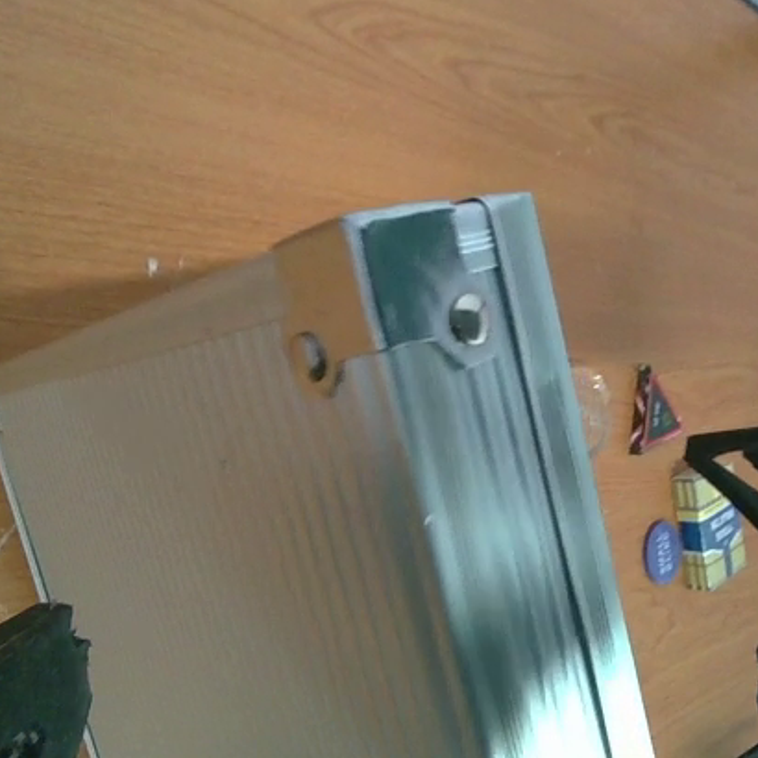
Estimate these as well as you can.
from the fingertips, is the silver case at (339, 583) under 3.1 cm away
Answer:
yes
